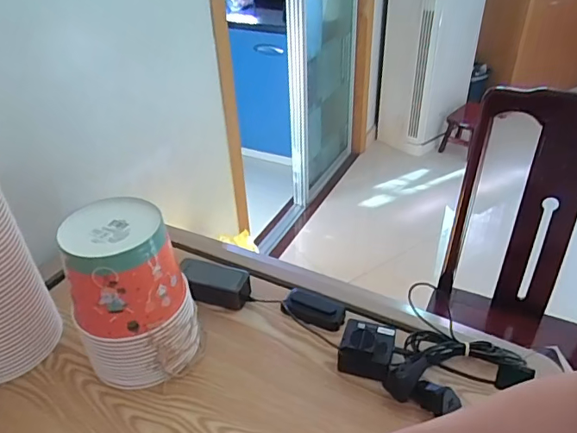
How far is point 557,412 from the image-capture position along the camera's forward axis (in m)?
0.390

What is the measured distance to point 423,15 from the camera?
7.560 ft

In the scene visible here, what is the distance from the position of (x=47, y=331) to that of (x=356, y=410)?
494 millimetres

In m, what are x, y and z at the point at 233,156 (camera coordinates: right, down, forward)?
(-0.191, -0.210, 1.702)

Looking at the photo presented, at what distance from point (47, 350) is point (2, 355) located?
7.0 cm

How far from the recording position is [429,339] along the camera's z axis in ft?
2.432

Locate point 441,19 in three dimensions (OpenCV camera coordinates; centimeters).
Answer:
(79.0, -101.9, 246.6)

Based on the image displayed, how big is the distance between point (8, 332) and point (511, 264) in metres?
1.105

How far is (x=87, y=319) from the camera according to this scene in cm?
65.4

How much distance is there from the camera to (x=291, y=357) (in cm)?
75.8

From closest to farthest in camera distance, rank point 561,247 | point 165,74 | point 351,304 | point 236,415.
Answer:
1. point 236,415
2. point 351,304
3. point 561,247
4. point 165,74

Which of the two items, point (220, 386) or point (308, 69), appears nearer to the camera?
point (220, 386)

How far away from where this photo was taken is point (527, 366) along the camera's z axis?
0.723 metres

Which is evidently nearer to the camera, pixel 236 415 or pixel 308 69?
pixel 236 415

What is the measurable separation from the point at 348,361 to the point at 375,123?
2202mm

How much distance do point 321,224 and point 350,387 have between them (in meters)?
1.567

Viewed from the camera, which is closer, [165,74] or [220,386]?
[220,386]

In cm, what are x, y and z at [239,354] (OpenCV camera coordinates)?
(-7.7, 21.7, 76.7)

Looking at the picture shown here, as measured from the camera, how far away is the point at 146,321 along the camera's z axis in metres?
0.654

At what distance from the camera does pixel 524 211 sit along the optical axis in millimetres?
1169

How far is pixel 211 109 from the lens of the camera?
5.021 feet

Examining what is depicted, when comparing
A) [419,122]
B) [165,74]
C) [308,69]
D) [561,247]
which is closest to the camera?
[561,247]

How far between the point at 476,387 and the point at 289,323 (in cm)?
30.2
